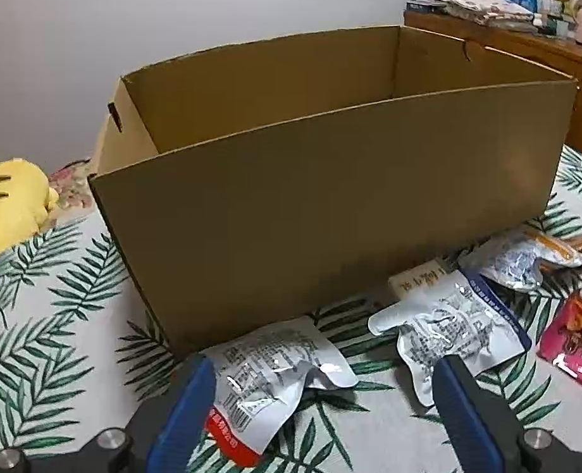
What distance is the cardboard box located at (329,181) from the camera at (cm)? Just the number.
17.9

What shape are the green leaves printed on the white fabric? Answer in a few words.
Long, feathery palm-like fronds

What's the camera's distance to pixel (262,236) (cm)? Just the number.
18.4

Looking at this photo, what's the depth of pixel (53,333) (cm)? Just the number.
24.3

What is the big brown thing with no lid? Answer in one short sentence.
It is an open cardboard box.

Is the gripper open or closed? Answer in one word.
Open

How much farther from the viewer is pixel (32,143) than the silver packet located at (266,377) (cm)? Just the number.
146.9

